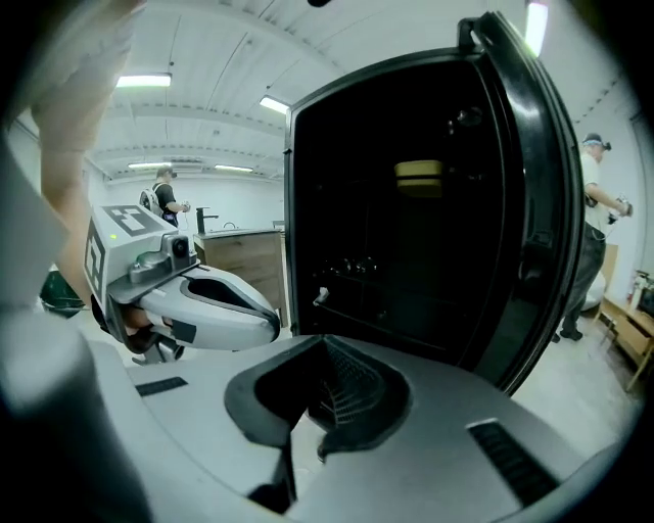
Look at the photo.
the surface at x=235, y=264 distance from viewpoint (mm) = 844
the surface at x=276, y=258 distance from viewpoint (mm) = 1060
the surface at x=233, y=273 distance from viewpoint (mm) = 838
